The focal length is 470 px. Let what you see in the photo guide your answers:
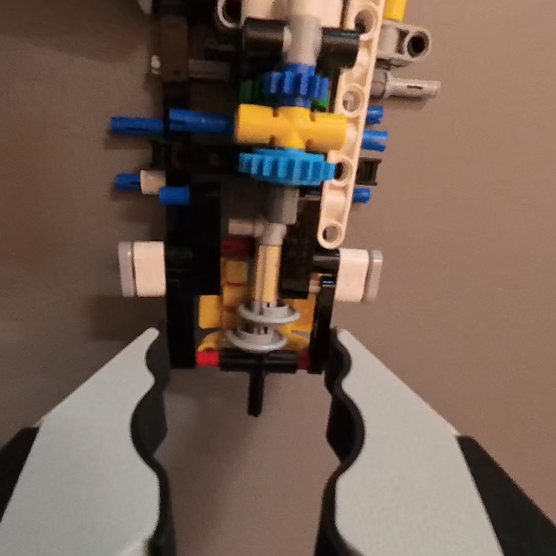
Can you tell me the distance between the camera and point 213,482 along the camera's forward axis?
0.636 feet

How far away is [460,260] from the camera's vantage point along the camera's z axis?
0.184 metres

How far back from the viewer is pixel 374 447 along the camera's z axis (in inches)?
3.33

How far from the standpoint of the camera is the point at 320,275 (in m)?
0.140

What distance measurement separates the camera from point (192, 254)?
13.4 cm

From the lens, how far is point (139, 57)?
15.6 cm

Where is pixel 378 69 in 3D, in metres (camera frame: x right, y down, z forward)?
(0.028, -0.057, 0.152)

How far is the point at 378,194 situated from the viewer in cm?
17.5

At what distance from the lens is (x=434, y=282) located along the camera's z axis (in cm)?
18.5

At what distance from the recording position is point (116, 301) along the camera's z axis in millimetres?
171
